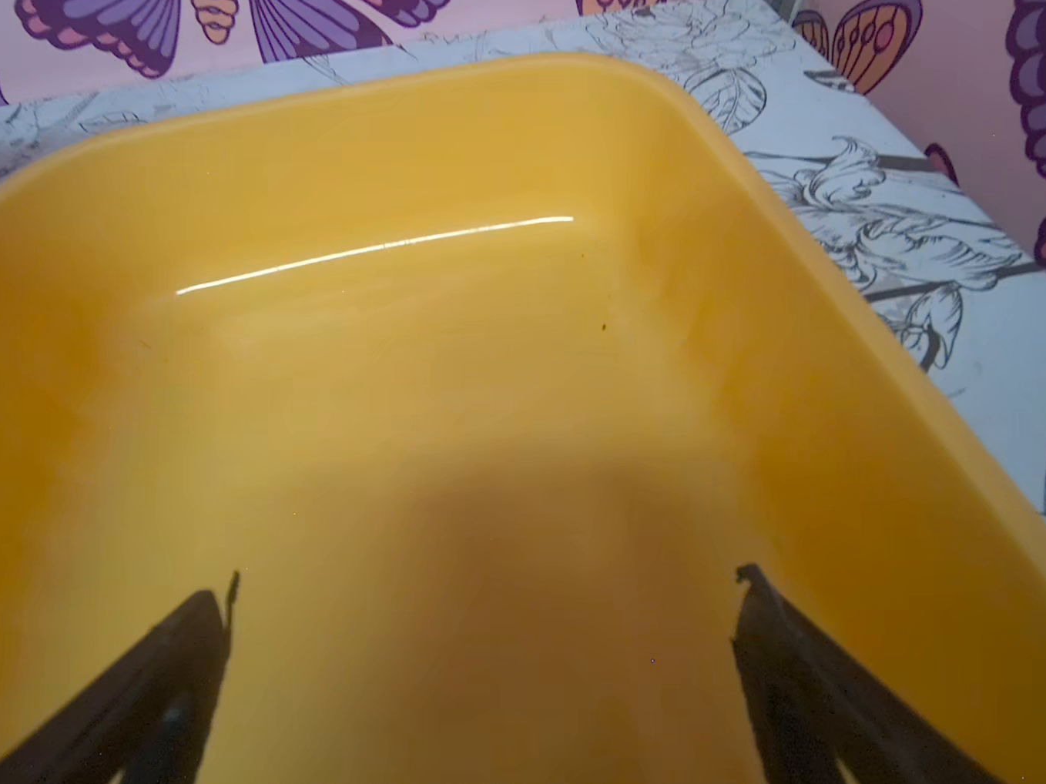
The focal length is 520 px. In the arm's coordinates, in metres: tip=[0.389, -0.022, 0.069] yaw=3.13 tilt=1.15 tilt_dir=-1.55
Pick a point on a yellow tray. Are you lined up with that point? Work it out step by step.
Yellow tray: at (436, 350)
Going straight down, the gripper lands at: (496, 672)
Offset right in the image: about -0.022 m
Offset up in the image: about 0.102 m
Image right, in the arm's axes = (cos(yaw), sin(yaw)) = (cos(3.13), sin(3.13)) = (-1.000, 0.012)
Image up, in the arm's axes = (-sin(yaw), cos(yaw)) = (-0.012, -1.000)
Move = offset right * image right + offset up * image up = -0.022 * (-1.000, 0.012) + 0.102 * (-0.012, -1.000) = (0.021, -0.102) m
Target = tip + move = (0.389, -0.022) + (0.021, -0.102) = (0.410, -0.124) m
Length of the move = sqrt(0.021^2 + (-0.102)^2) = 0.104 m
Lined up (within 0.02 m)? 0.104 >= 0.02, so no
